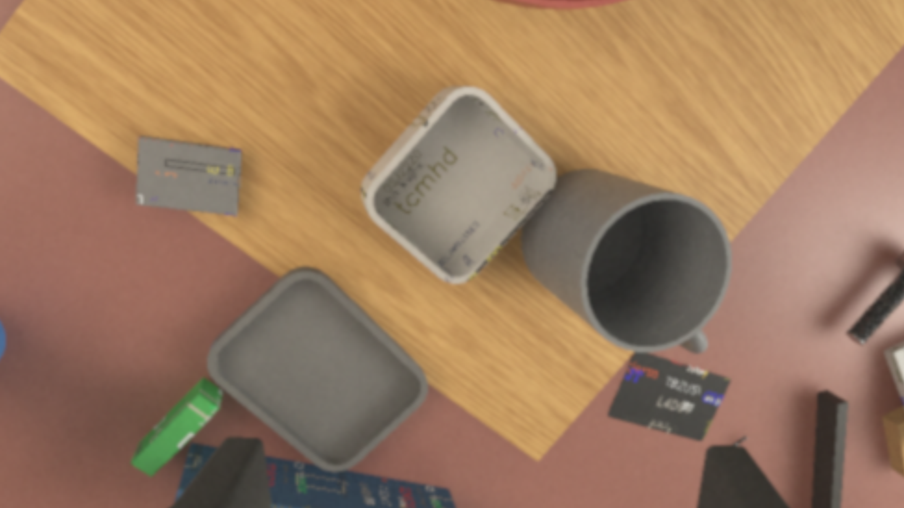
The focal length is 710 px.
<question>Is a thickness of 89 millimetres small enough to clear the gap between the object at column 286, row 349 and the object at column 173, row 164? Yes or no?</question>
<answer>No</answer>
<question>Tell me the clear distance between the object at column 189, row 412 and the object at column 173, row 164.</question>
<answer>104 millimetres</answer>
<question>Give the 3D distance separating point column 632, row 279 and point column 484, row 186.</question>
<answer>116 millimetres</answer>
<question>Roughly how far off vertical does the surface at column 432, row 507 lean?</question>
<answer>0°</answer>
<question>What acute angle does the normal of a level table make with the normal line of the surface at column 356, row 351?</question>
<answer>0°</answer>
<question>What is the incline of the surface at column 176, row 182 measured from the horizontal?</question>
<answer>0°</answer>
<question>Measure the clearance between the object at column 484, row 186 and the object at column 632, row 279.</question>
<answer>6 millimetres</answer>
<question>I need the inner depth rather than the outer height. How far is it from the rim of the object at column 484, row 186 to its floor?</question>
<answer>30 millimetres</answer>
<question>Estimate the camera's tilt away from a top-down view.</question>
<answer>18°</answer>
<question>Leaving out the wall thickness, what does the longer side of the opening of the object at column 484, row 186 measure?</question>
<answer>86 millimetres</answer>
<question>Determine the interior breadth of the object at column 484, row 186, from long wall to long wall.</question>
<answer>74 millimetres</answer>
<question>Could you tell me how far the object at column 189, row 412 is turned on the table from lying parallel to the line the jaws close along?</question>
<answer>44°</answer>
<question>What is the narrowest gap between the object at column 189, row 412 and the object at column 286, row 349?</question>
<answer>6 millimetres</answer>
